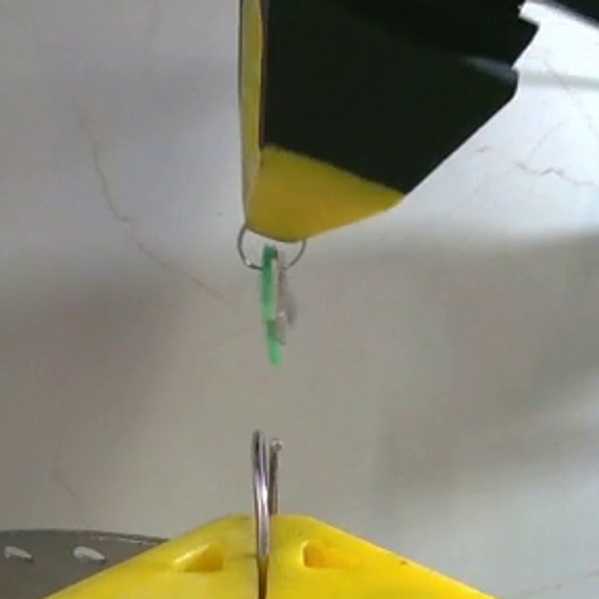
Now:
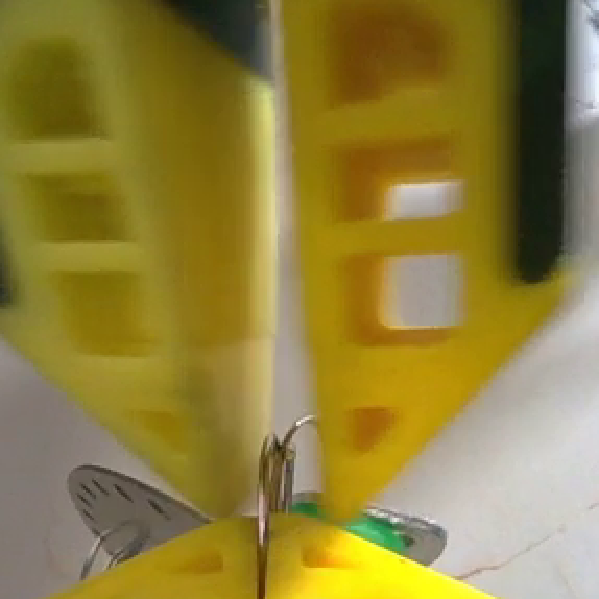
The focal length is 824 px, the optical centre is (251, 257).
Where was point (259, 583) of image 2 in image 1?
on the gripper
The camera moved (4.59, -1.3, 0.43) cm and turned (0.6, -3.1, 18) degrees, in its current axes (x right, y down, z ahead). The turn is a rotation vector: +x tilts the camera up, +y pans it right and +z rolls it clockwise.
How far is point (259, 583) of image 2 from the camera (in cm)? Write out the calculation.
In image 1: it moves with the camera, so can't triangulate
Depth: about 7.5 cm
